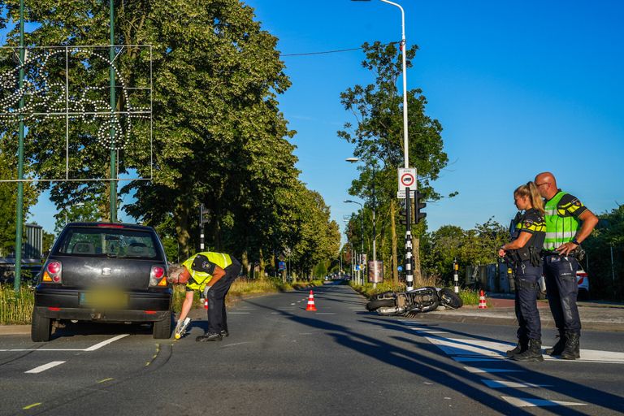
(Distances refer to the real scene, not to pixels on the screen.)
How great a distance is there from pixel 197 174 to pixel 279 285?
67.1ft

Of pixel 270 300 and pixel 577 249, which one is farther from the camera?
pixel 270 300

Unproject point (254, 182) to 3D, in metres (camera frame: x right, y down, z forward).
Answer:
(-2.65, -1.19, 31.77)

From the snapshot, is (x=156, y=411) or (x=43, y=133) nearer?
(x=156, y=411)

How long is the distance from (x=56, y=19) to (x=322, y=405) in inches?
908

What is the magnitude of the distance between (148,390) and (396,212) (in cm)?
2913

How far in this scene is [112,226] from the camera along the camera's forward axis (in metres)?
10.2

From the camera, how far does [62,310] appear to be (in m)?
9.18

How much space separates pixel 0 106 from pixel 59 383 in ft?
47.8

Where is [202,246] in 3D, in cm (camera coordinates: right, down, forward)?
(-365, 129, 2292)

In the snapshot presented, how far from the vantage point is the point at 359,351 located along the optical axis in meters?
8.84

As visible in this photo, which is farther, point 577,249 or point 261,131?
point 261,131

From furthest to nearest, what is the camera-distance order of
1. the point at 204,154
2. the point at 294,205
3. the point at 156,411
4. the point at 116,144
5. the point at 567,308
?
the point at 294,205
the point at 204,154
the point at 116,144
the point at 567,308
the point at 156,411

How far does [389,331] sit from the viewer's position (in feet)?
38.2

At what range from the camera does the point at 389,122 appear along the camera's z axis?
3200 cm

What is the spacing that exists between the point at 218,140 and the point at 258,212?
1156 centimetres

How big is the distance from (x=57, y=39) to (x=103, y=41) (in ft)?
5.16

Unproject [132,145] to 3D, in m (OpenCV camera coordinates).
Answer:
(-6.03, -2.12, 23.08)

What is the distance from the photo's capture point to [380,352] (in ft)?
28.6

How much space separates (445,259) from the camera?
5803 centimetres

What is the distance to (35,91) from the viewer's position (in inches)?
753

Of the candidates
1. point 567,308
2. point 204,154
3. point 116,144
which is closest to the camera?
point 567,308

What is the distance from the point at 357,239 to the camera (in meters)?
78.2
